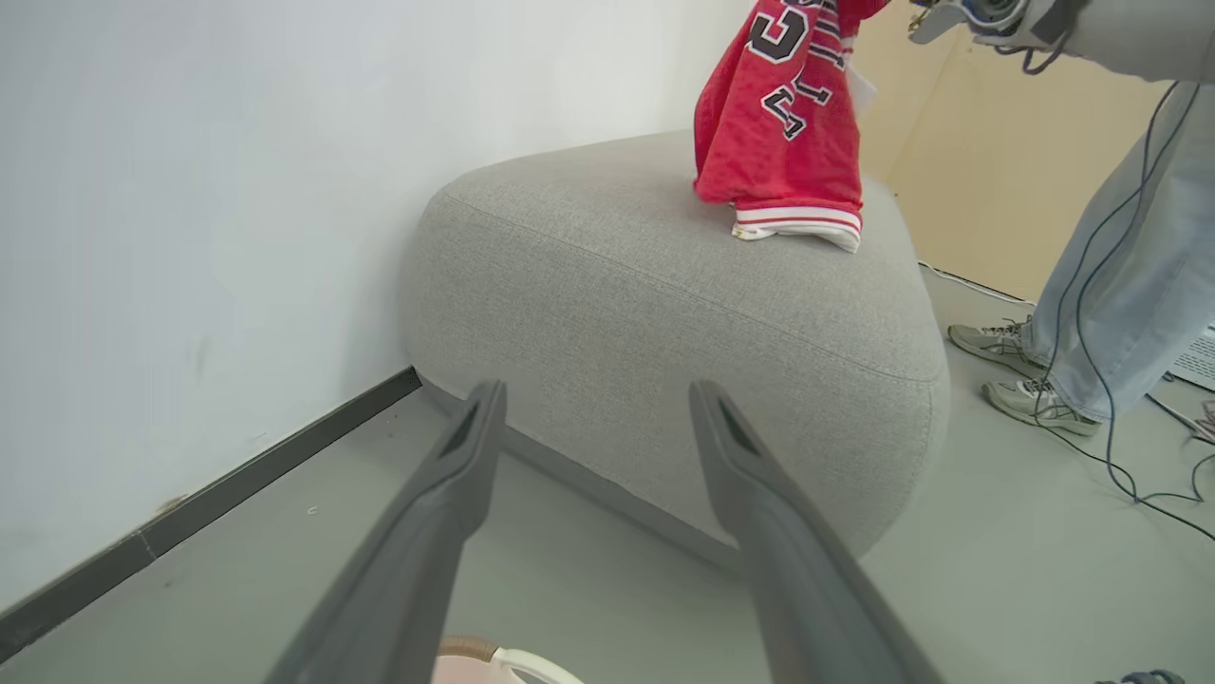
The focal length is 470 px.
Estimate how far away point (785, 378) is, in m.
0.36
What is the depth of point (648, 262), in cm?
39.6
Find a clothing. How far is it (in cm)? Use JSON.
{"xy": [778, 136], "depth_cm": 40.9}
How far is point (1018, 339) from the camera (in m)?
1.10
